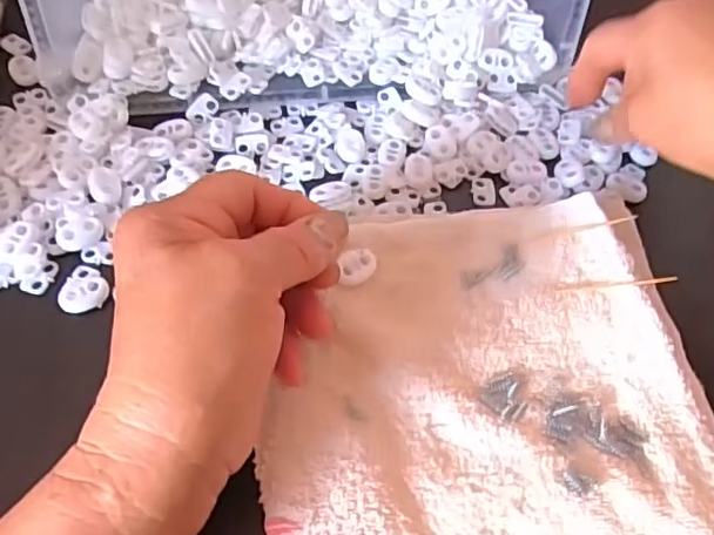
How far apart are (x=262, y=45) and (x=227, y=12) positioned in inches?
1.03

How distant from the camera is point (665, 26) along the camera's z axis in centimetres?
28.3

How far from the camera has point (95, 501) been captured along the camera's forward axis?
0.630ft

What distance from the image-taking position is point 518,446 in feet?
0.89

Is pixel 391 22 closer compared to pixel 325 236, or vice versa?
pixel 325 236

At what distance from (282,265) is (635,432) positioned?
6.53 inches

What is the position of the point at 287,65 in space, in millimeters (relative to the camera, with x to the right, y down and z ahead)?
(-41, -119, 393)

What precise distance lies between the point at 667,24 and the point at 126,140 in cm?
26.8

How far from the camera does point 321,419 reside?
0.28 meters

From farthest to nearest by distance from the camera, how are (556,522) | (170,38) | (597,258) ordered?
(170,38)
(597,258)
(556,522)

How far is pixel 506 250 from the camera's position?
0.33 meters

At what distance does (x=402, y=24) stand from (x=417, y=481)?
27.1 centimetres

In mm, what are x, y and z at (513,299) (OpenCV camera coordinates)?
(74, 15, 316)

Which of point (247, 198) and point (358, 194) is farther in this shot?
point (358, 194)

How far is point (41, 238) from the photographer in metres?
0.32

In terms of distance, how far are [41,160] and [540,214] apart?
260 mm

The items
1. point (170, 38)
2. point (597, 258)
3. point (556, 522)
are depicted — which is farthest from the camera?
point (170, 38)

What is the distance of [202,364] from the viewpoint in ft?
0.66

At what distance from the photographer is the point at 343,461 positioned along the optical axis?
0.854ft

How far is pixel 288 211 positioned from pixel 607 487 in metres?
0.17

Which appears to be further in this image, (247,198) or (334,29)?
(334,29)

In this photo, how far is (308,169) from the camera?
14.39 inches

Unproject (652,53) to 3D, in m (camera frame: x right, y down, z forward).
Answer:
(0.126, -0.092, 0.287)
